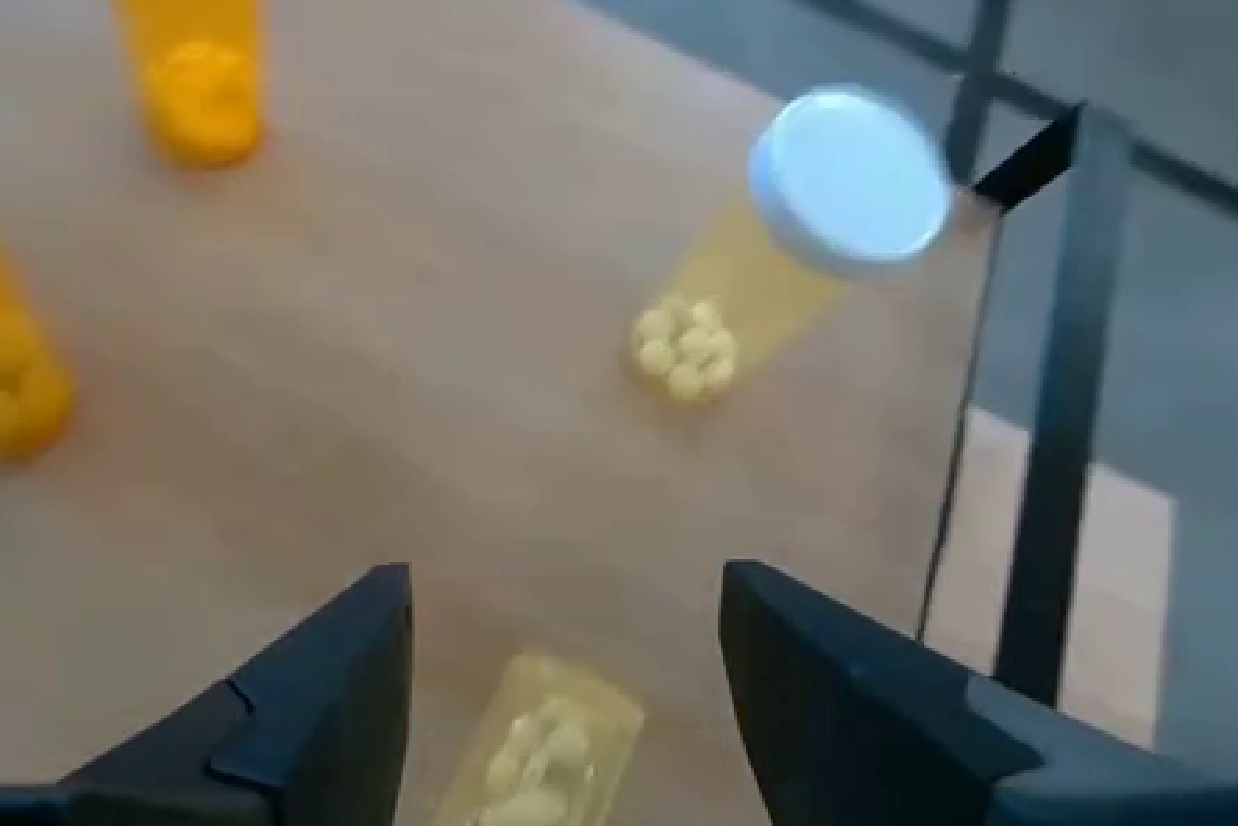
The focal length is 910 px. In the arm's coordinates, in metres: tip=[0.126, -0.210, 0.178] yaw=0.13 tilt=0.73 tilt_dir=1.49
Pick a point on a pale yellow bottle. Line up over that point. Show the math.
Pale yellow bottle: at (521, 791)
Where the gripper would land: (508, 645)
Error right in the image ~ 0.002 m
Error up in the image ~ -0.023 m
Image right, in the arm's axes = (cos(yaw), sin(yaw)) = (cos(0.13), sin(0.13)) = (0.992, 0.130)
Image up, in the arm's axes = (-sin(yaw), cos(yaw)) = (-0.130, 0.992)
Move = error right * image right + error up * image up = 0.002 * (0.992, 0.130) + (-0.023) * (-0.130, 0.992) = (0.005, -0.023) m
Target = tip + move = (0.126, -0.210) + (0.005, -0.023) = (0.131, -0.233) m
Distance to move = sqrt(0.005**2 + (-0.023)**2) = 0.024 m
Lined up already (within 0.02 m)? 0.024 >= 0.02, so no
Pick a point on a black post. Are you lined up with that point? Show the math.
Black post: at (1064, 415)
Where the gripper would land: (508, 645)
Error right in the image ~ 0.088 m
Error up in the image ~ 0.036 m
Image right, in the arm's axes = (cos(yaw), sin(yaw)) = (cos(0.13), sin(0.13)) = (0.992, 0.130)
Image up, in the arm's axes = (-sin(yaw), cos(yaw)) = (-0.130, 0.992)
Move = error right * image right + error up * image up = 0.088 * (0.992, 0.130) + 0.036 * (-0.130, 0.992) = (0.083, 0.047) m
Target = tip + move = (0.126, -0.210) + (0.083, 0.047) = (0.209, -0.163) m
Distance to move = sqrt(0.083**2 + 0.047**2) = 0.095 m
Lined up (within 0.02 m)? 0.095 >= 0.02, so no
